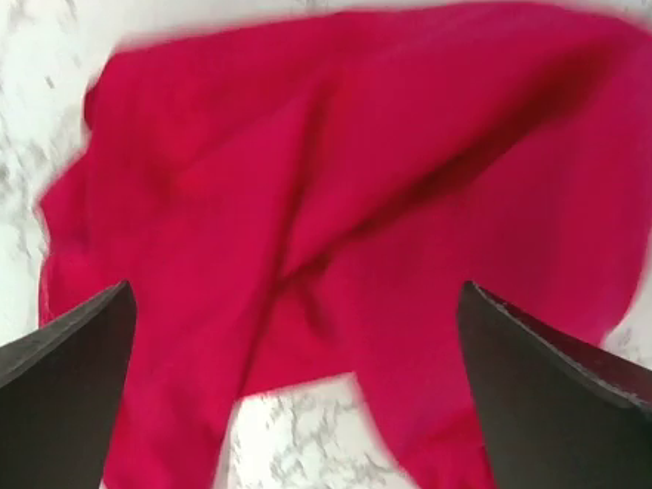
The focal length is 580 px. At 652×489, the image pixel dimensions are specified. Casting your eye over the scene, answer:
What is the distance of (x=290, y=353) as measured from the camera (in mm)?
314

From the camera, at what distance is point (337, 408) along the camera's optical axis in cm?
31.5

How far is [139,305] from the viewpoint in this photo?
322mm

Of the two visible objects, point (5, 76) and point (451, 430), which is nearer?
point (451, 430)

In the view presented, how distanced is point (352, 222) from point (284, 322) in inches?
2.63

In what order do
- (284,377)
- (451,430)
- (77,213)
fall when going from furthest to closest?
(77,213)
(284,377)
(451,430)

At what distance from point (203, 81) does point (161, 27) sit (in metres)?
0.05

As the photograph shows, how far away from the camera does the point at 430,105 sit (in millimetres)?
281

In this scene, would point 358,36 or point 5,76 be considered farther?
point 5,76

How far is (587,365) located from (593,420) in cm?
1.2

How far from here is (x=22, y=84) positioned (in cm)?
35.0

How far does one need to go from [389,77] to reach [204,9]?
4.75 inches

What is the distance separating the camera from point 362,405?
312 mm

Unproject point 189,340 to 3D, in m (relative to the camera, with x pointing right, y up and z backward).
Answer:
(-0.074, -0.052, -0.315)

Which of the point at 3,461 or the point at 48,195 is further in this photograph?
the point at 48,195

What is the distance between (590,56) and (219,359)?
23.9 cm

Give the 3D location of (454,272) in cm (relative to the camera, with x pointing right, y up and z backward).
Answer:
(6.4, -1.4, -29.2)

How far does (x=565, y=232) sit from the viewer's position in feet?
0.92

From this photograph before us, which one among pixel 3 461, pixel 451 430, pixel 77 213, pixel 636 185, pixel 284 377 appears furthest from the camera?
pixel 77 213

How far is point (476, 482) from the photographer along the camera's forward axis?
0.29 meters

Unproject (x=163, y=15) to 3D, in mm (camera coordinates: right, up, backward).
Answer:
(-95, 135, -329)

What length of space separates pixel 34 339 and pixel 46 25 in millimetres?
308

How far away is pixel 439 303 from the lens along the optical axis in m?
0.29
